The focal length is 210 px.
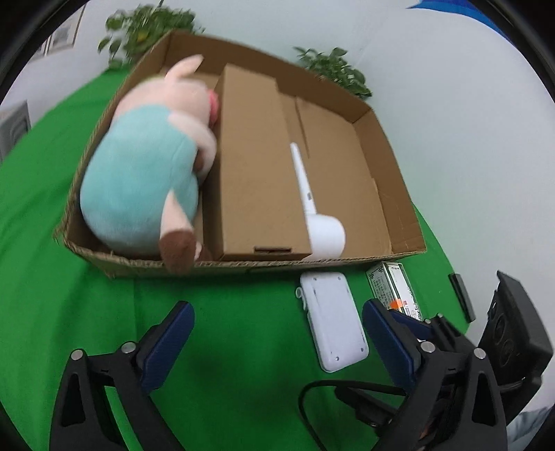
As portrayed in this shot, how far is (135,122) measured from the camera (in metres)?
0.106

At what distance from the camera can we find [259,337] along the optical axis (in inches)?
7.15

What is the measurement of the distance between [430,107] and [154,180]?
0.948m

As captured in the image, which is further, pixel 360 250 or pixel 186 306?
pixel 360 250

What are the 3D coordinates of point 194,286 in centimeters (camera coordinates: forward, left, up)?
(18.2, 7.6, -4.2)

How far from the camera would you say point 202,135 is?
13.7cm

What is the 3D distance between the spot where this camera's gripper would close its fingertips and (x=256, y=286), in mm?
83

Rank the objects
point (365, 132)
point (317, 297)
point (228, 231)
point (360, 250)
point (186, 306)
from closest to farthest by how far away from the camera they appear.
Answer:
point (186, 306) → point (228, 231) → point (317, 297) → point (360, 250) → point (365, 132)

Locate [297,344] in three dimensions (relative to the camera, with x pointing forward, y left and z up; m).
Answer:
(0.192, -0.019, -0.103)

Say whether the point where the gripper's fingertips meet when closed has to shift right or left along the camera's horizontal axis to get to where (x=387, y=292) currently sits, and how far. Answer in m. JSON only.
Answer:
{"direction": "right", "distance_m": 0.157}

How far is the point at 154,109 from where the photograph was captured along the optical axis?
0.382ft

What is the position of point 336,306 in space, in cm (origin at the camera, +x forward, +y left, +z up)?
(21.5, -6.4, -7.1)

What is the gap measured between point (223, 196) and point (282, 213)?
0.172ft

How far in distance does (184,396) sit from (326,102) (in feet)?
1.701

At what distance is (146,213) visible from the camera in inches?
4.54

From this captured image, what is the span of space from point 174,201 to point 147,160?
1.31 inches

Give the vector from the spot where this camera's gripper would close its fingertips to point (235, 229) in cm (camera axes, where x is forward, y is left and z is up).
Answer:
(2.7, 3.1, 4.3)

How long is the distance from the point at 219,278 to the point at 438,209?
2.593 ft

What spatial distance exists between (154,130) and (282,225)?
125mm

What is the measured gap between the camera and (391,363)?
6.9 cm

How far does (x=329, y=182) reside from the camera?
32.5 centimetres

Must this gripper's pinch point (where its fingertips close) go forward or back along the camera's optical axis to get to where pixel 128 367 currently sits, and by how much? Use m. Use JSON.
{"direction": "back", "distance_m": 0.080}

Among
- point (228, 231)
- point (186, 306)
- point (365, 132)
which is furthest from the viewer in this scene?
point (365, 132)

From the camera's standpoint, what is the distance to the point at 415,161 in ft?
2.211

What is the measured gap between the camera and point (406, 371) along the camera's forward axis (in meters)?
0.056

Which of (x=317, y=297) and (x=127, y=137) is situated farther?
(x=317, y=297)
